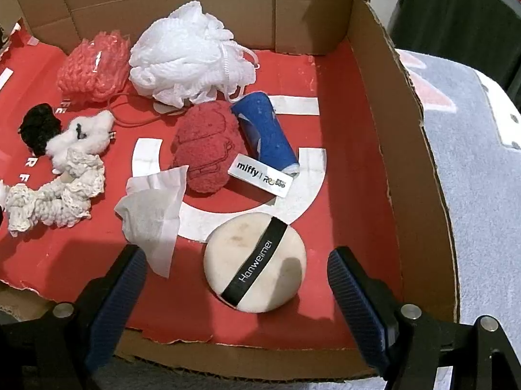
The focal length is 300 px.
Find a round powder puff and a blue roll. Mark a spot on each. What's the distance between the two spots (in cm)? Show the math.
Round powder puff: at (254, 265), depth: about 14.7 cm
Blue roll: at (266, 133), depth: about 19.5 cm
Gap across the image: about 7.4 cm
Depth gap = 19.5 - 14.7 = 4.8 cm
Straight-line distance = sqrt(gap across the image^2 + depth gap^2) = sqrt(7.4^2 + 4.8^2) = 8.8 cm
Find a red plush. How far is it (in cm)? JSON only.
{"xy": [206, 149], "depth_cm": 17.0}
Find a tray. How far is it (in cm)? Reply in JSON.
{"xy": [396, 134], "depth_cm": 14.4}
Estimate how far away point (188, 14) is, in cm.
19.9
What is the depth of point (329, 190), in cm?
18.6
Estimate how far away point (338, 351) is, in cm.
12.3
